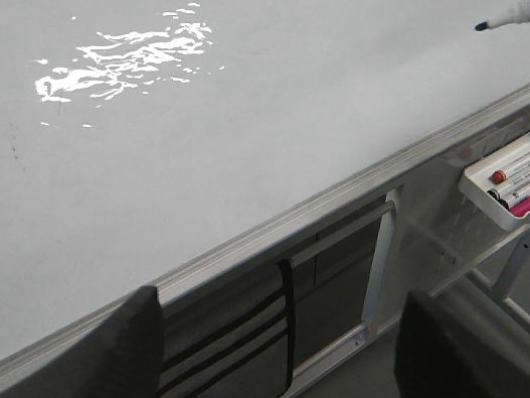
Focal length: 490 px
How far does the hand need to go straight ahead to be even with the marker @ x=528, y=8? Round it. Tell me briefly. About 19 centimeters, forward only.
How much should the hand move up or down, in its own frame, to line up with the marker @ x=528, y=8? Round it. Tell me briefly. Target offset 6 centimeters up.
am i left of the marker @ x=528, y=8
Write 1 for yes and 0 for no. 1
